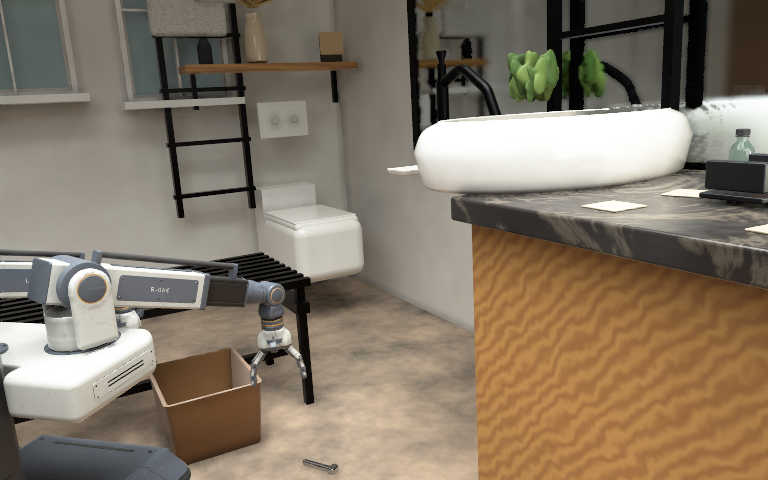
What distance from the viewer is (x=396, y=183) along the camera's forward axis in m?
3.335

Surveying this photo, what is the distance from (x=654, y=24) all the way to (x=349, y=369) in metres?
1.688

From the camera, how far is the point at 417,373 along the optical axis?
251.4cm

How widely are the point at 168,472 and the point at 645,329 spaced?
1.156 m

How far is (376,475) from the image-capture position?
1836mm

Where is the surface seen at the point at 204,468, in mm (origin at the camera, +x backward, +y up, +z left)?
(-1925, -709, 557)

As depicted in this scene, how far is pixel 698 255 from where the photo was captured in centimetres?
96.6

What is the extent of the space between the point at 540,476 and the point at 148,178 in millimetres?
2601

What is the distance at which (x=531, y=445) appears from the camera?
1494mm

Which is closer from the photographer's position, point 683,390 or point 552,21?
point 683,390

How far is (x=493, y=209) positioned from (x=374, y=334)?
5.550 feet

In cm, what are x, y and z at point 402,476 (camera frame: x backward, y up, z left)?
(-182.4, -69.6, -5.4)

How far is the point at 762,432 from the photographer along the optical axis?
0.982 m

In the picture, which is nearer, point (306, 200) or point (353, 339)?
point (353, 339)

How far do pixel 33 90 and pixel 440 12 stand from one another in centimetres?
197.2

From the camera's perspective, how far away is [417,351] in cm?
273.7

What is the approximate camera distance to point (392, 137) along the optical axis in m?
3.297

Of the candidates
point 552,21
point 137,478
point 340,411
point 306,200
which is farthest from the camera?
point 306,200

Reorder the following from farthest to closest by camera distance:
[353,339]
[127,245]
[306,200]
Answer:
[306,200] > [127,245] > [353,339]

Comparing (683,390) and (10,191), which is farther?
(10,191)

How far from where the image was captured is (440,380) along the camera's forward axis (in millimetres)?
2439

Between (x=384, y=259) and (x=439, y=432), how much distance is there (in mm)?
1631

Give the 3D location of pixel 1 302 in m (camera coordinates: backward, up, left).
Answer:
(-2.117, -0.213, 1.306)
